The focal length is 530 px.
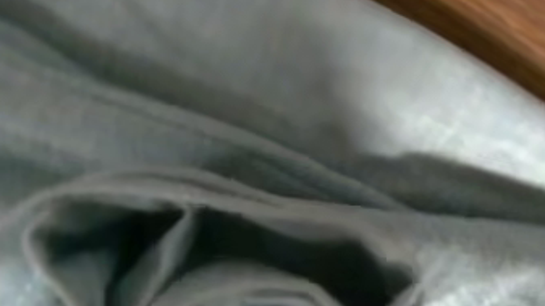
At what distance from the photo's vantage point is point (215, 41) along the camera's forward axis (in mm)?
116

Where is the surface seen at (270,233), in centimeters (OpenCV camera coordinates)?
(0.0, 1.7, 11.3)

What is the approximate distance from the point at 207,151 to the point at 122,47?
28 mm

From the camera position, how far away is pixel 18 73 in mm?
116

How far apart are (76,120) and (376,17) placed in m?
0.066

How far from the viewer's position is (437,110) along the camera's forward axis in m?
0.110

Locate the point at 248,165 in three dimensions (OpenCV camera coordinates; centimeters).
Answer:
(-0.5, 0.3, 11.8)

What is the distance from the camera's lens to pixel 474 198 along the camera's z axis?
116 millimetres

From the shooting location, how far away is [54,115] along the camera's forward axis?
11.7cm

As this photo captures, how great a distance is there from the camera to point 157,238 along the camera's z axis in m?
0.116

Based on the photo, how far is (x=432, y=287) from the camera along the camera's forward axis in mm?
105

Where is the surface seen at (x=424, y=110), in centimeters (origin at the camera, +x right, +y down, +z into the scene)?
(3.3, -0.9, 11.1)

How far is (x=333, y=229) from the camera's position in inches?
4.22

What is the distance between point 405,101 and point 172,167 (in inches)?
2.05

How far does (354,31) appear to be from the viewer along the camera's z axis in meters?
0.110

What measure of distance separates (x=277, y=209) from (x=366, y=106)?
0.030 m

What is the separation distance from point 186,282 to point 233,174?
0.025 meters

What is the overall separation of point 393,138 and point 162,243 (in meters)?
0.054
